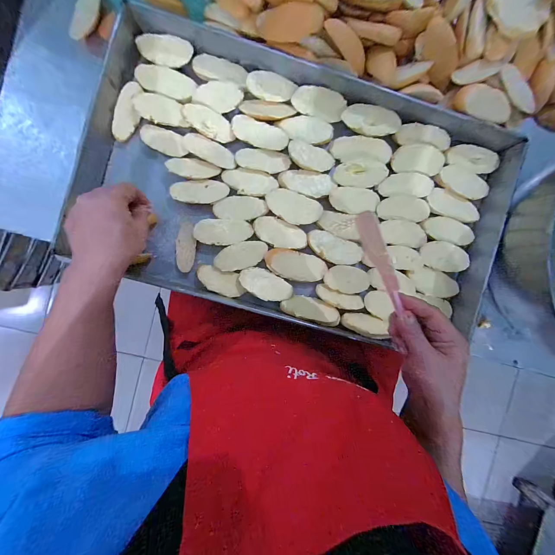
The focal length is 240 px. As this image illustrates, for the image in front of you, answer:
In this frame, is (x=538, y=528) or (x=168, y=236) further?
(x=538, y=528)

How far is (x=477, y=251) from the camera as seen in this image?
1.276 feet

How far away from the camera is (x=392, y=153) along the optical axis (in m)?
0.388

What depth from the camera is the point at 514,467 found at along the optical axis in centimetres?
118.2

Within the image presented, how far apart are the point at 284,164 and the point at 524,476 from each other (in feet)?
5.812

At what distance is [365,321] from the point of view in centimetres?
38.1

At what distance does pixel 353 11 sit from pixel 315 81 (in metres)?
0.100

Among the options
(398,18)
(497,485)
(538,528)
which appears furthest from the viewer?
(497,485)

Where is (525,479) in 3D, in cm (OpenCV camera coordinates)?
(116.4, 94.7, 114.7)

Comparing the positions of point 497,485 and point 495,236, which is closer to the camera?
point 495,236

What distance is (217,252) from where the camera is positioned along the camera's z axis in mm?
374

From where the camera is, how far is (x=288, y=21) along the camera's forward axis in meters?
0.338

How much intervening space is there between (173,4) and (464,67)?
0.456m

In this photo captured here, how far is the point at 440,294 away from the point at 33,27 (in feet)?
2.464

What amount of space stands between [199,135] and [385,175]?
294mm

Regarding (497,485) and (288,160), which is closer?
(288,160)

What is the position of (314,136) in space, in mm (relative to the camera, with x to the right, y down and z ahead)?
(58, -220, 383)

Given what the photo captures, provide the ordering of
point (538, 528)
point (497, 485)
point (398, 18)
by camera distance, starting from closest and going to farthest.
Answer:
point (398, 18) < point (538, 528) < point (497, 485)

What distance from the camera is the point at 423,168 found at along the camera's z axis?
15.22 inches

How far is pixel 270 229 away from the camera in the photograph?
15.06 inches

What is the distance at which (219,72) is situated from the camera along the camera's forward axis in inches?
14.43

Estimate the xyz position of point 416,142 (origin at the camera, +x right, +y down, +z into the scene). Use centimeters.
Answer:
(21.7, -20.9, 38.0)

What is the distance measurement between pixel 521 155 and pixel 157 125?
543mm
